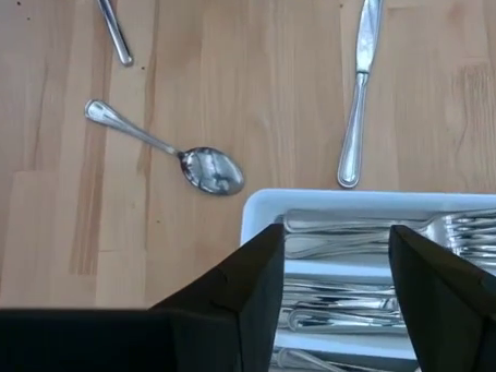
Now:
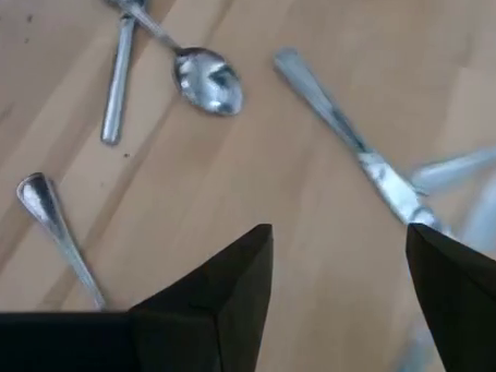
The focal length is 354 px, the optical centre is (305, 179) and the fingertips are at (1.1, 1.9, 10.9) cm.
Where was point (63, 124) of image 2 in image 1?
[91, 63]
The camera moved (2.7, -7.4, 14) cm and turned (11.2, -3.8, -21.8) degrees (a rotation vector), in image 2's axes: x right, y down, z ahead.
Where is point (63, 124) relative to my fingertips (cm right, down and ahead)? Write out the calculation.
Match in image 1: (91, 63)
Lens distortion: small
Without the rotation = (91, 63) rotated by (-11.2, 3.8, 21.8) degrees = (173, 77)
Parallax in x = 173 − 63 = 110 px
Pixels from centre = 173 − 305 = -132 px
Depth = (focal length × move right − pixels from centre × move ahead) ÷ parallax = (354 × 2.7 − (-132) × 14) ÷ 110 = (955.8 − (-1848)) ÷ 110 = 2803.8 ÷ 110 = 25.5 cm
Right of the camera ≈ -17.6 cm
Down from the camera ≈ -4.0 cm
From the fingertips = (right, down, depth) − fingertips = (-17.6, -4.0, 25.5) − (1.1, 1.9, 10.9) = (-18.7, -5.9, 14.6) cm
Would closing now pinch that exact spot? no
